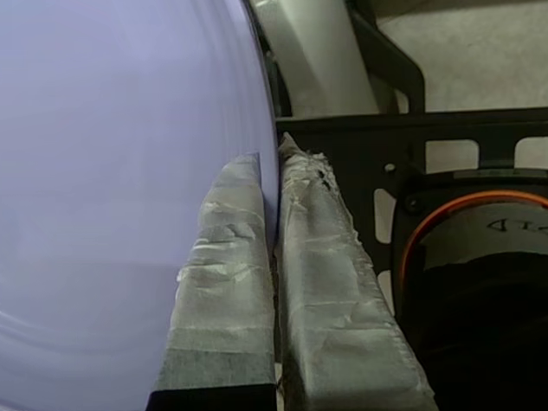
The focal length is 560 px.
how far is the point at (502,98) from the point at (67,295) in real life
(in inches) 27
Estimate depth: the point at (312,28). (in inches) 23
What's the distance to the point at (18,130) from the camera position, in inches? 7
I'd like the distance from the camera to the point at (502,98). (in inches) 30
